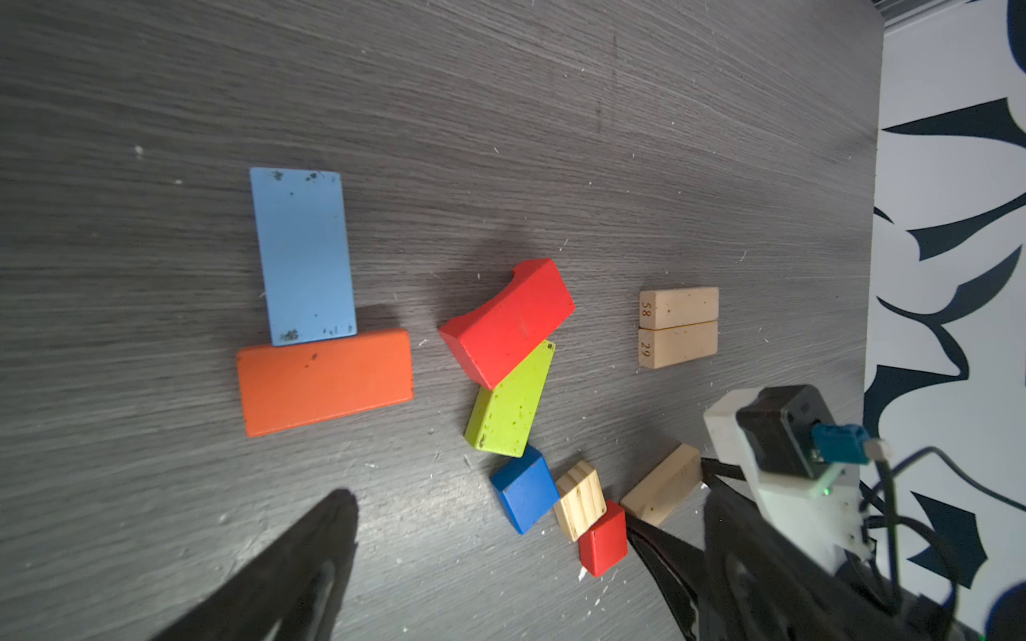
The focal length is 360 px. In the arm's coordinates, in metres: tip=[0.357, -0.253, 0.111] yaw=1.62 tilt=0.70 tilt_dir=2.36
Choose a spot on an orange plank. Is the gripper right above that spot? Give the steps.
Orange plank: pixel (318, 381)
Going straight down, the gripper lands at: (417, 414)
Gap right in the image: about -0.042 m
Gap up in the image: about 0.022 m
Image right, in the arm's axes = (cos(yaw), sin(yaw)) = (cos(1.62), sin(1.62)) = (-0.049, 0.999)
Image up, in the arm's axes = (-sin(yaw), cos(yaw)) = (-0.999, -0.049)
Move = gap right * image right + gap up * image up = -0.042 * (-0.049, 0.999) + 0.022 * (-0.999, -0.049) = (-0.020, -0.043) m
New position = tip + move = (0.357, -0.253) + (-0.020, -0.043) = (0.337, -0.296) m
Distance to move = sqrt((-0.020)^2 + (-0.043)^2) = 0.047 m
Lined up (within 0.02 m)? 0.047 >= 0.02, so no
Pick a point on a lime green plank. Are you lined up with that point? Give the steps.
Lime green plank: pixel (497, 432)
Going straight down, the gripper lands at: (417, 414)
Gap right in the image: about 0.037 m
Gap up in the image: about -0.011 m
Image right, in the arm's axes = (cos(yaw), sin(yaw)) = (cos(1.62), sin(1.62)) = (-0.049, 0.999)
Image up, in the arm's axes = (-sin(yaw), cos(yaw)) = (-0.999, -0.049)
Move = gap right * image right + gap up * image up = 0.037 * (-0.049, 0.999) + (-0.011) * (-0.999, -0.049) = (0.009, 0.038) m
New position = tip + move = (0.357, -0.253) + (0.009, 0.038) = (0.366, -0.215) m
Distance to move = sqrt(0.009^2 + 0.038^2) = 0.039 m
Lined up (within 0.02 m)? 0.039 >= 0.02, so no
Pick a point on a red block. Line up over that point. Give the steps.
Red block: pixel (489, 337)
Going straight down, the gripper lands at: (417, 414)
Gap right in the image: about 0.024 m
Gap up in the image: about 0.037 m
Image right, in the arm's axes = (cos(yaw), sin(yaw)) = (cos(1.62), sin(1.62)) = (-0.049, 0.999)
Image up, in the arm's axes = (-sin(yaw), cos(yaw)) = (-0.999, -0.049)
Move = gap right * image right + gap up * image up = 0.024 * (-0.049, 0.999) + 0.037 * (-0.999, -0.049) = (-0.038, 0.022) m
New position = tip + move = (0.357, -0.253) + (-0.038, 0.022) = (0.319, -0.231) m
Distance to move = sqrt((-0.038)^2 + 0.022^2) = 0.044 m
Lined up before the move (within 0.02 m)? 0.044 >= 0.02, so no
